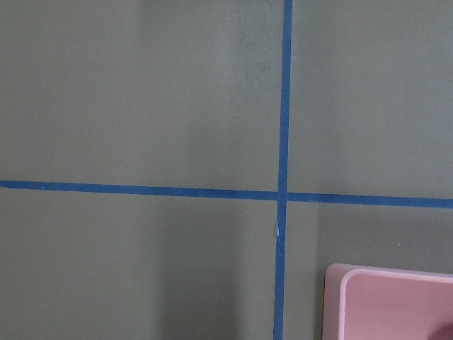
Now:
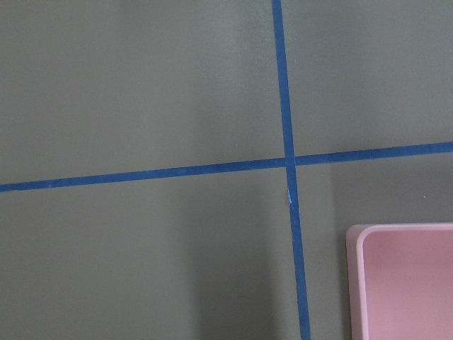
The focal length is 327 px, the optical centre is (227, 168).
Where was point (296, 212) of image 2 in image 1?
[282, 244]
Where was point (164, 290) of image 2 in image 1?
[144, 305]
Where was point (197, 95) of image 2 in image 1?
[203, 121]
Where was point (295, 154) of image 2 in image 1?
[287, 190]
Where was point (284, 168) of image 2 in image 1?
[275, 202]
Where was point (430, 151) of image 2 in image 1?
[408, 204]
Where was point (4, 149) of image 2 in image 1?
[0, 145]
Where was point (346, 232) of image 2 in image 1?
[326, 269]
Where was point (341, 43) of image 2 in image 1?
[340, 95]
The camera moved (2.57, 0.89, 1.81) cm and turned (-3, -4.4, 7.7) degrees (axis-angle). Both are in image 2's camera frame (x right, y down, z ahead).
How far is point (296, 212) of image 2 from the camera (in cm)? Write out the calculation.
Same point in image 1: (282, 244)
Lens distortion: small
Corrected for the turn = (282, 244) rotated by (3, 4.4, -7.7) degrees = (316, 218)
Shift in x = 316 − 296 = 20 px
Pixels from centre = 316 − 227 = 89 px
Depth = (focal length × move right − pixels from centre × move ahead) / shift = (327 × 2.57 − 89 × 1.81) / 20 = (840.39 − 161.09) / 20 = 679.3 / 20 = 34.0 cm
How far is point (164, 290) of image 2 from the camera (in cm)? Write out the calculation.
Same point in image 1: (144, 305)
Lens distortion: small
Corrected for the turn = (144, 305) rotated by (3, 4.4, -7.7) degrees = (189, 291)
Shift in x = 189 − 164 = 25 px
Pixels from centre = 189 − 227 = -38 px
Depth = (focal length × move right − pixels from centre × move ahead) / shift = (327 × 2.57 − (-38) × 1.81) / 25 = (840.39 − (-68.78)) / 25 = 909.17 / 25 = 36.4 cm
